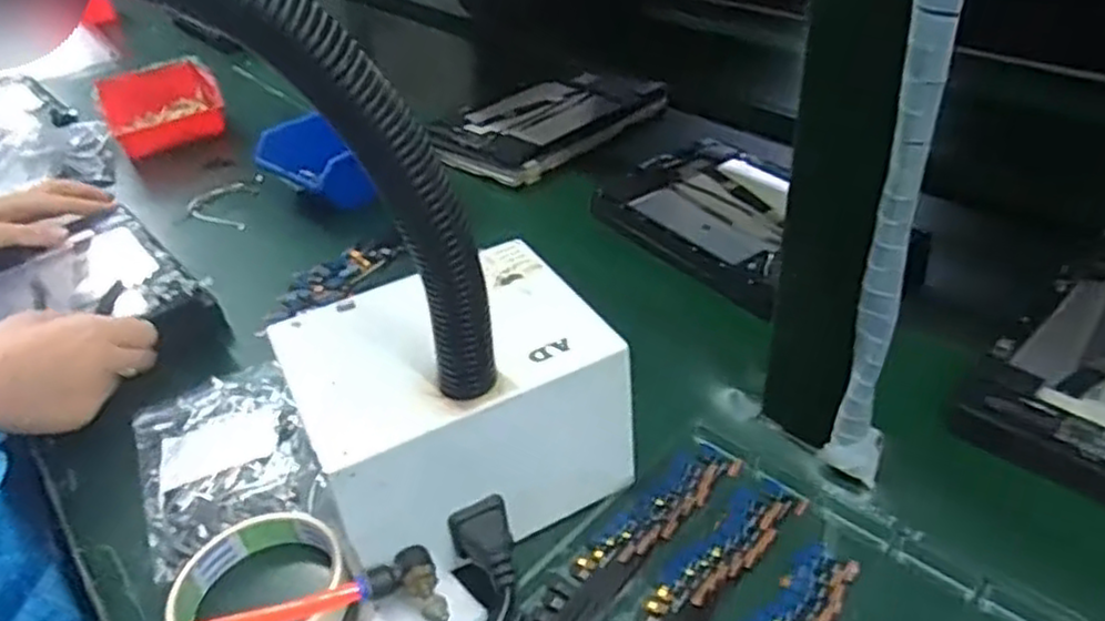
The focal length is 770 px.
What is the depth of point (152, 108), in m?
0.879
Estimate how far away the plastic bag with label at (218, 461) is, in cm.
48.9
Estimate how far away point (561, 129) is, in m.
0.833
